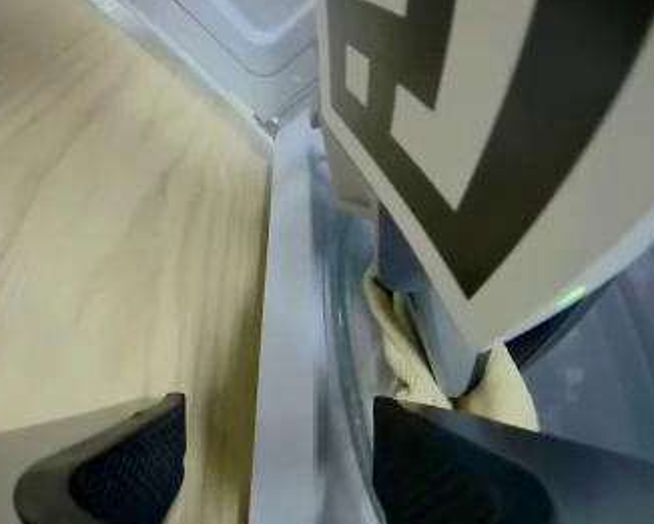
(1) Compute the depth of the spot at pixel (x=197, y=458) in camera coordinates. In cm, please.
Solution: 10.3
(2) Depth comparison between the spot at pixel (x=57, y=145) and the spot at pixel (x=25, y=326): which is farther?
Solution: spot at pixel (x=57, y=145)
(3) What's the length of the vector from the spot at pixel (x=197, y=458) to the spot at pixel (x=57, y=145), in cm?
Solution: 14.3
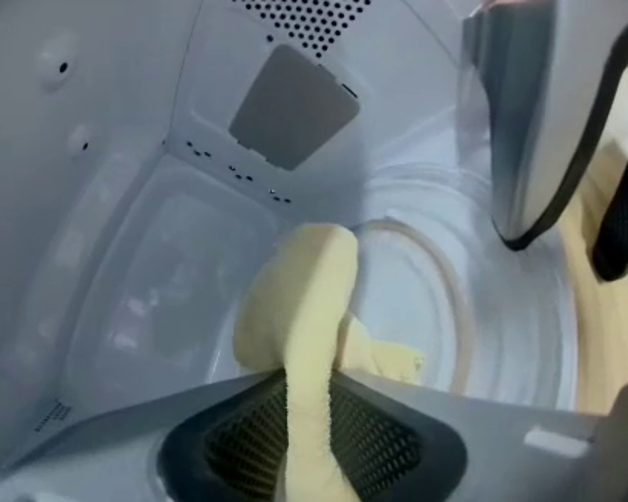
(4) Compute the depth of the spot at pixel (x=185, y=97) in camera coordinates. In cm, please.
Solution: 15.4
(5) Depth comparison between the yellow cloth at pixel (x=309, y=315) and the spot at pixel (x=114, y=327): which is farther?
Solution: spot at pixel (x=114, y=327)
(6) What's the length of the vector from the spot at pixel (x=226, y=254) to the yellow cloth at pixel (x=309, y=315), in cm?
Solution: 17.1
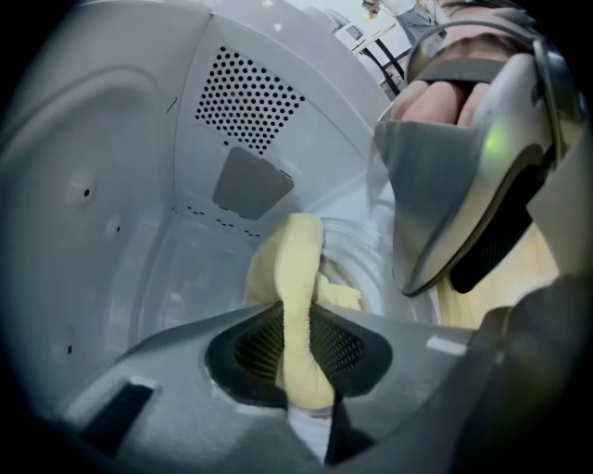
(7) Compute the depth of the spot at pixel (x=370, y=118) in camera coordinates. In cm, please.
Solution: 7.2
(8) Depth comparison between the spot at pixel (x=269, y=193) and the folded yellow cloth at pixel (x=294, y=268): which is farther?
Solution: spot at pixel (x=269, y=193)
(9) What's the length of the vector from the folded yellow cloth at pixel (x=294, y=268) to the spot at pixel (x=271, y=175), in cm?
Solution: 9.0
